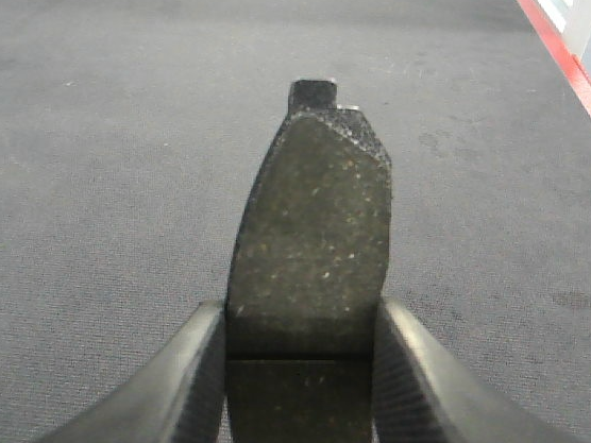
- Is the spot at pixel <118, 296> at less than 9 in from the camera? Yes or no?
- No.
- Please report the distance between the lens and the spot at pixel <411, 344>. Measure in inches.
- About 3.9 in.
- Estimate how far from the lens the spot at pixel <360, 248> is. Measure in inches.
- About 4.6 in.
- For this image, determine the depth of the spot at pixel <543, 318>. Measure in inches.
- About 14.9 in.
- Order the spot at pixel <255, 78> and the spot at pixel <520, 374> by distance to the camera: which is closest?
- The spot at pixel <520, 374>.
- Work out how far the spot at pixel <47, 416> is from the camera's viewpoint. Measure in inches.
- About 12.7 in.
